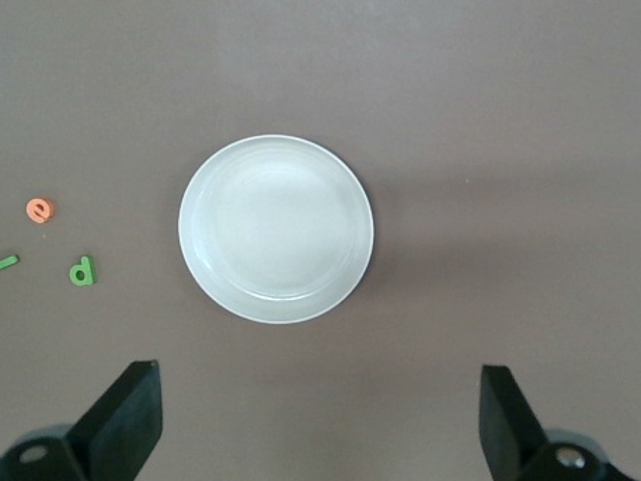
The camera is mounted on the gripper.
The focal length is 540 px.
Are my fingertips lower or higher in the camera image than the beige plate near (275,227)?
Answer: Lower
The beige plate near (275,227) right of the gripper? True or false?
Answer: False
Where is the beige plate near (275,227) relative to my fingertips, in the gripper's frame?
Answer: Left by 7.5 cm, down by 3.9 cm, forward by 40.6 cm
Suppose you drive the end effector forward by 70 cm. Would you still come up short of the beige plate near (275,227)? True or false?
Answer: False
